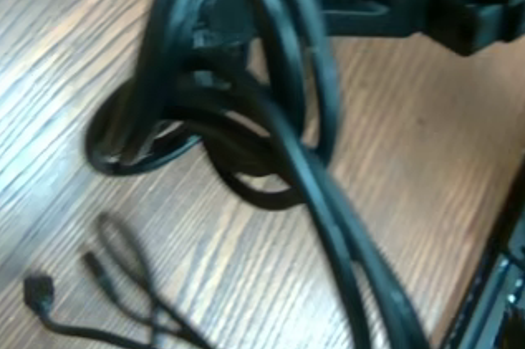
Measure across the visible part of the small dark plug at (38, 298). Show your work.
True size ≈ 2.4 cm
Edge pixels: (38, 273), (38, 315)
Size in the image = 315 - 273 = 42 px
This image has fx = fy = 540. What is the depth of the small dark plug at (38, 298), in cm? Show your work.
Depth = focal length × true size / size in the image = 540 × 2.4 / 42 = 30.9 cm
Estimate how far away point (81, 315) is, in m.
0.324
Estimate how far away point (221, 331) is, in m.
0.352
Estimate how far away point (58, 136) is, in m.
0.337
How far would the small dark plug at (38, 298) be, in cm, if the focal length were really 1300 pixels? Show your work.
Depth = focal length × true size / size in the image = 1300 × 2.4 / 42 = 74.3 cm
